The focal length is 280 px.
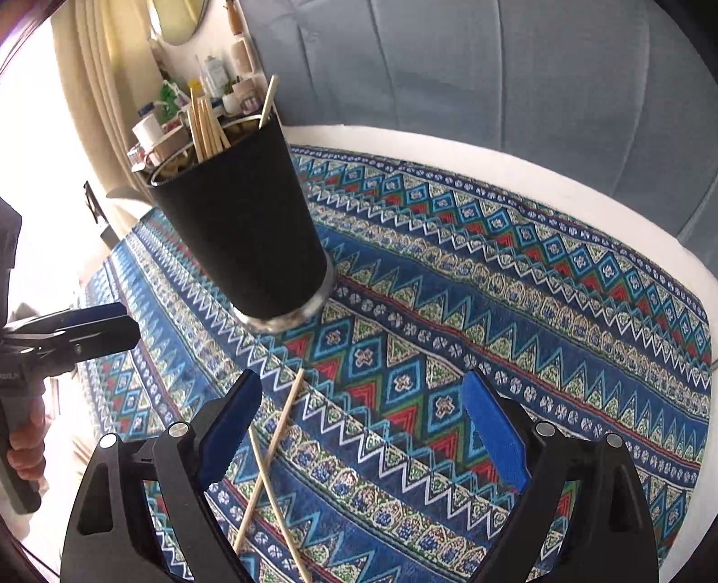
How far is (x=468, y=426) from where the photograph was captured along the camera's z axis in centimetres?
17.3

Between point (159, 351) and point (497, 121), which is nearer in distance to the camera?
point (159, 351)

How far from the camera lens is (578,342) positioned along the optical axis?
186 mm

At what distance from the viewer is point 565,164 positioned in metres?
0.30

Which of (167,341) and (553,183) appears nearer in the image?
(167,341)

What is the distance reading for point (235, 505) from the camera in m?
0.15

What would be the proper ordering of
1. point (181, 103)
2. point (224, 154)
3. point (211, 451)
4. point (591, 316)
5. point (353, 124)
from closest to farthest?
point (211, 451) < point (224, 154) < point (591, 316) < point (353, 124) < point (181, 103)

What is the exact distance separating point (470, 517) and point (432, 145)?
0.52 metres

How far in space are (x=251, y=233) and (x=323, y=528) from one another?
213 millimetres

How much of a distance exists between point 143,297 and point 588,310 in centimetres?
55.0

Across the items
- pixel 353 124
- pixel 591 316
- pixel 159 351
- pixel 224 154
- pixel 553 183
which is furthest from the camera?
pixel 353 124

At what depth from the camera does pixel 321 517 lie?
14.7 cm

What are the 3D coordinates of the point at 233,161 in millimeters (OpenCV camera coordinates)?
(-73, -76, 139)

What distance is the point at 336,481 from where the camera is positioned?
0.16 meters

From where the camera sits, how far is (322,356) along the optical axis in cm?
22.7

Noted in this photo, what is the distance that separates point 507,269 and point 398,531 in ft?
0.80

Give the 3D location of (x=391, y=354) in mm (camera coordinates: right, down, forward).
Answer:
(26, 50, 218)

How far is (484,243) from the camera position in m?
0.27

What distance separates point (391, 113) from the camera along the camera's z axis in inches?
17.62

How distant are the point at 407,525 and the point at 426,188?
14.24 inches

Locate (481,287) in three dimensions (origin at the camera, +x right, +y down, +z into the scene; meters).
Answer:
(0.112, -0.004, 0.239)

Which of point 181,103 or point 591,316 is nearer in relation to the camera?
point 591,316

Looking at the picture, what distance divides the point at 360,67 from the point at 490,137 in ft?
0.88
